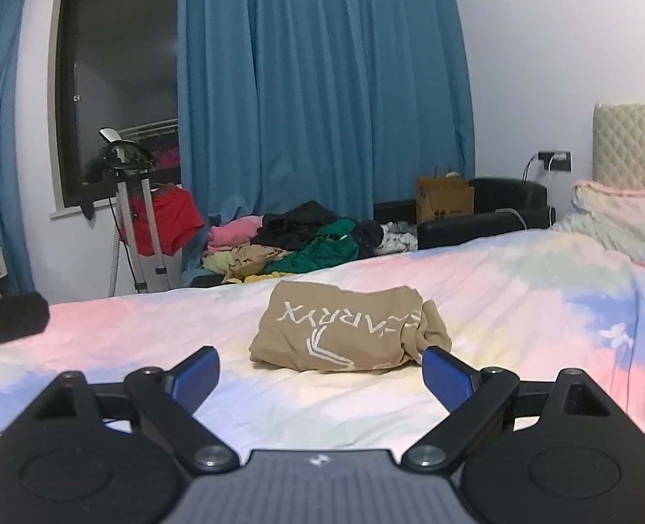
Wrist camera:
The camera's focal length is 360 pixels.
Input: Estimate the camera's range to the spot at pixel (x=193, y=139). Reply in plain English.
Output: The distance between the lens and the spot at pixel (x=193, y=139) is 158.9 cm.
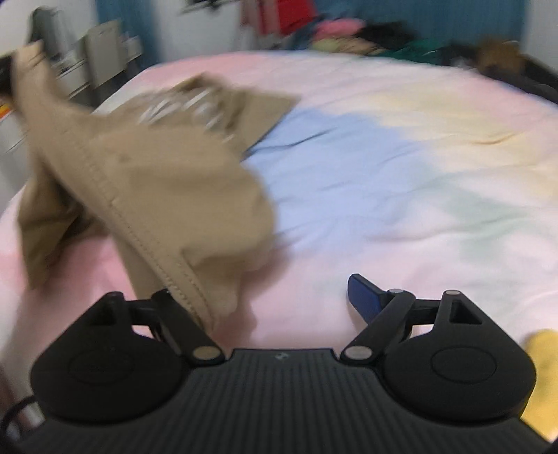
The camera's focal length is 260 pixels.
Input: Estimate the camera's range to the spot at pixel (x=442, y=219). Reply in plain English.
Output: The distance between the lens and the spot at pixel (x=442, y=219) is 22.3 cm.
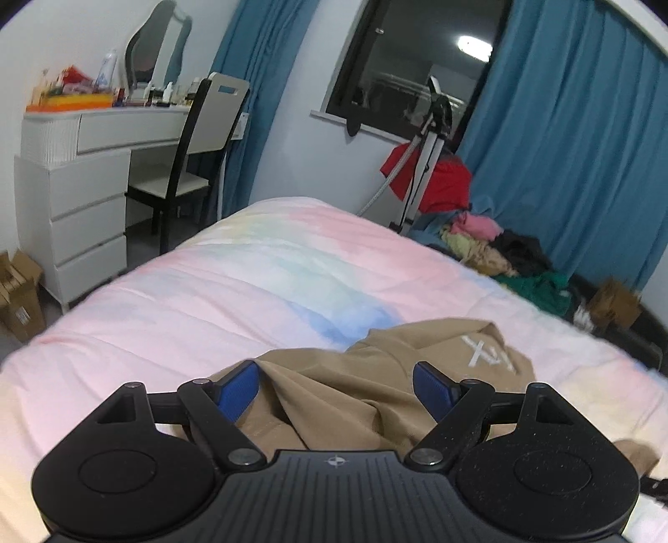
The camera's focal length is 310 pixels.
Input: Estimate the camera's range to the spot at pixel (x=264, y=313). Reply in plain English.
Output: The distance between the lens and the spot at pixel (x=264, y=313) is 32.5 cm.
